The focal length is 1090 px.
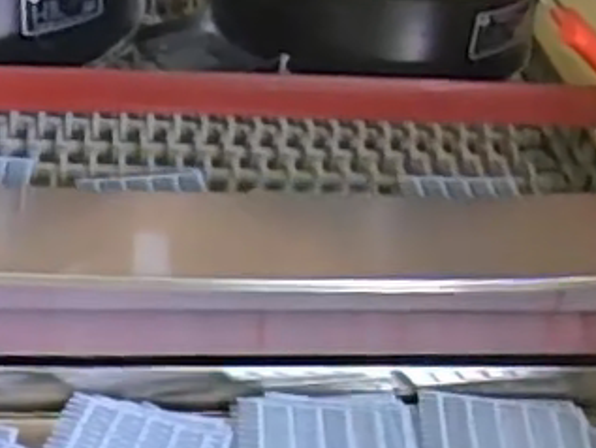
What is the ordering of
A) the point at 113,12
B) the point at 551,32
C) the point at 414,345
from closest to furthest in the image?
1. the point at 414,345
2. the point at 113,12
3. the point at 551,32

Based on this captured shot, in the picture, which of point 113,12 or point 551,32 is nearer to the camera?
point 113,12

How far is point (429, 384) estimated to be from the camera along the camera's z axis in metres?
0.823

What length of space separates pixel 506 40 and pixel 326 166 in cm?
18.4

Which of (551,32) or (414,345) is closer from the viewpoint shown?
(414,345)

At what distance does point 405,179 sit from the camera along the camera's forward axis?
0.927m

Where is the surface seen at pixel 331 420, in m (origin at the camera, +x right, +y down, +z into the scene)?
(0.023, 0.138, 0.779)

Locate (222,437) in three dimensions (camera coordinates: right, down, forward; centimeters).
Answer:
(-5.2, 14.6, 75.1)

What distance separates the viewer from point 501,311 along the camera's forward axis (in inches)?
31.59

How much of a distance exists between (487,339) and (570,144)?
26.1cm

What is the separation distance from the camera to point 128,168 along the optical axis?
2.972 ft

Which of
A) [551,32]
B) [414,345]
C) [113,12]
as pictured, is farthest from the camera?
[551,32]

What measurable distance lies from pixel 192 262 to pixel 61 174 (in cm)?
13.0

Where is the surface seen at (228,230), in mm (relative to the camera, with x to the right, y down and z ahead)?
(-58, 5, 903)

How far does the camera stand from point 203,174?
35.75 inches

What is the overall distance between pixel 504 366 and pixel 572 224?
13.2cm

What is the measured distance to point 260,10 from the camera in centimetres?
90.1

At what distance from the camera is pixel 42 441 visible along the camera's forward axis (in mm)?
734

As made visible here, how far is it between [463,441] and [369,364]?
0.086 meters

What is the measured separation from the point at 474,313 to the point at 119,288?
0.257 meters

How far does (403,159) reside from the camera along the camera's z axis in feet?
3.158

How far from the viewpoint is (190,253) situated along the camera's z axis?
0.900 metres
